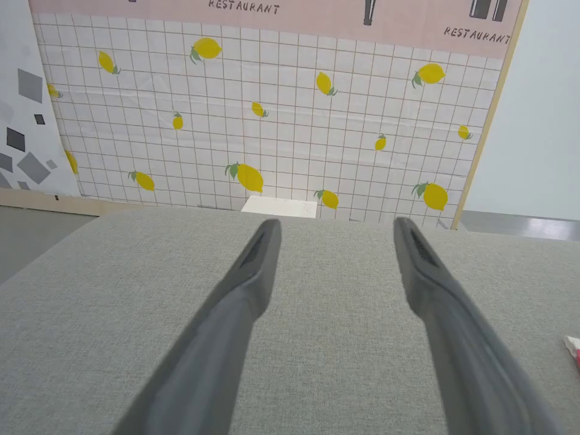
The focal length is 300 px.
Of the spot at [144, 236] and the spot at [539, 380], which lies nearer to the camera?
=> The spot at [539, 380].
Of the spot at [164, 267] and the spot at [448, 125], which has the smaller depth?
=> The spot at [164, 267] is closest.
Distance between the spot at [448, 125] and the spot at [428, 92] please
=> My estimate is 11.5 cm.
